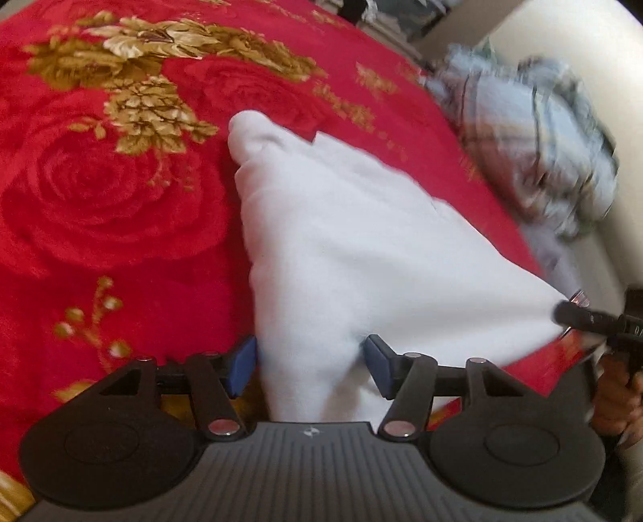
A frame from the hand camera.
(1) Please report the distance between the lens and the spot at [277, 227]. Measure in centimeters.
Solution: ~17.2 centimeters
(2) Please report the distance between the lens and the spot at [438, 126]. Measure in centimeters.
Solution: ~87.5 centimeters
(3) Please report the distance between the lens and the spot at [194, 270]. Measure in centimeters.
Solution: ~18.9 centimeters
